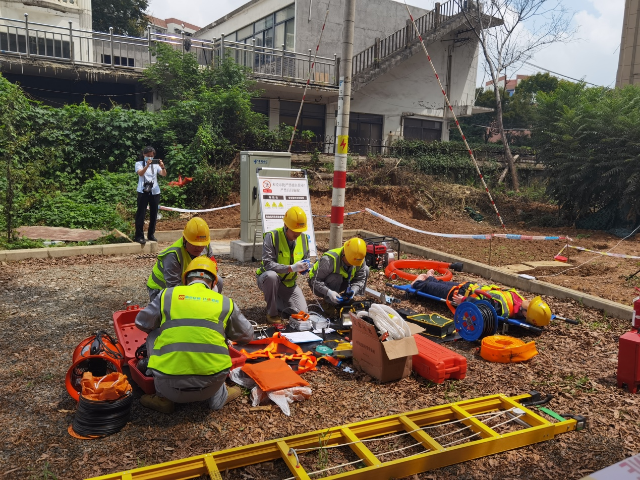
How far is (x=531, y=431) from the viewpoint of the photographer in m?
3.32

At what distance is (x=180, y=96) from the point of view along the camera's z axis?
632 inches

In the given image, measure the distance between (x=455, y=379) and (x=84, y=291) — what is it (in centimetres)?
505

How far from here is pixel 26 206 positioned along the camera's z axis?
10148 mm

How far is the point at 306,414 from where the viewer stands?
3684 mm

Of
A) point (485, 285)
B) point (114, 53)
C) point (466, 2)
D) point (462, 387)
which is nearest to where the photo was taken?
point (462, 387)

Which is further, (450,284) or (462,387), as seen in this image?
(450,284)

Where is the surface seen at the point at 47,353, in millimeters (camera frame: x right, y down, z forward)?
(-2625, 1094, 4527)

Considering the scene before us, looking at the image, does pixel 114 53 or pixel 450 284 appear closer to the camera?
pixel 450 284

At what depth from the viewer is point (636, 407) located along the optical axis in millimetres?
3912

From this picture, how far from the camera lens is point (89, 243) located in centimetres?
883

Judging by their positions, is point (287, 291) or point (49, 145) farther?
point (49, 145)

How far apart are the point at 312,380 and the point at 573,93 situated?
45.2ft

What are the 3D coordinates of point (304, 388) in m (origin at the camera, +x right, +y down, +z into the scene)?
(-0.13, 1.22, 3.86)

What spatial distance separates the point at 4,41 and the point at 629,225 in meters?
19.6

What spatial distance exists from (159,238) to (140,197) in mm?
1584

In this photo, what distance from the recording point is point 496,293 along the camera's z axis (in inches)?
218

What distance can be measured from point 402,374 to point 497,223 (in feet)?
39.2

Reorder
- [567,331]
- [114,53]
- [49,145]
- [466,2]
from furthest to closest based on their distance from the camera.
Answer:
[466,2] > [114,53] > [49,145] > [567,331]

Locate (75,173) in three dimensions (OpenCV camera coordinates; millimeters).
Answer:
(-6889, -1886, 13281)

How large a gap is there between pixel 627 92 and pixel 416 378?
515 inches

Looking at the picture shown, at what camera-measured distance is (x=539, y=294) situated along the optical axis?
7.00 meters

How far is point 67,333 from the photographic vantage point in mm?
5062
